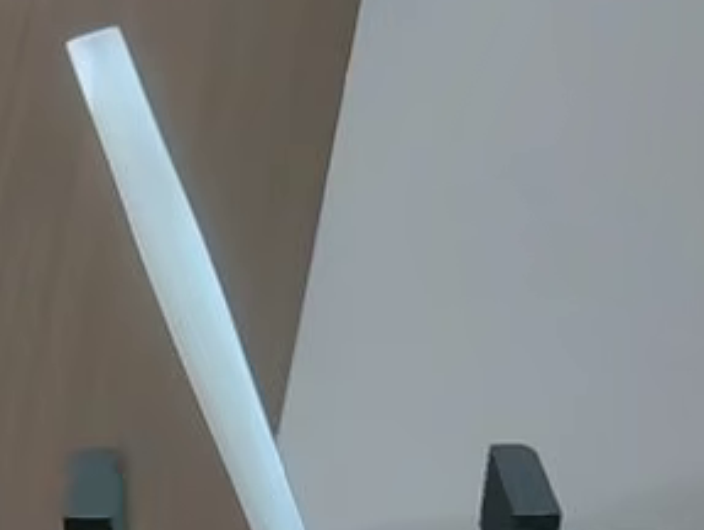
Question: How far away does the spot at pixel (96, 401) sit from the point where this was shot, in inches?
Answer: 19.0in

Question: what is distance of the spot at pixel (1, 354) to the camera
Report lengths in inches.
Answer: 16.1in

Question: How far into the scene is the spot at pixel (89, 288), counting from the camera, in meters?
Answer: 0.459m

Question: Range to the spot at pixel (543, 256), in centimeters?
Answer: 59.7cm

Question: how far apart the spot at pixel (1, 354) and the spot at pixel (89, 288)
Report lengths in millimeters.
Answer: 63mm

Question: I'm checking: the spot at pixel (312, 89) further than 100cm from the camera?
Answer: no

